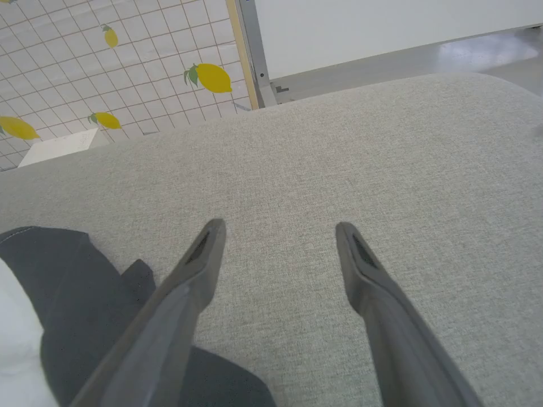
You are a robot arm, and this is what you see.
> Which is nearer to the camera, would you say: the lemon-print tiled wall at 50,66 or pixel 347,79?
lemon-print tiled wall at 50,66
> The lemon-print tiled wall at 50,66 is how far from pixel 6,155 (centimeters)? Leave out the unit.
37.8
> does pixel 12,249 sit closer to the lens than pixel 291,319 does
No.
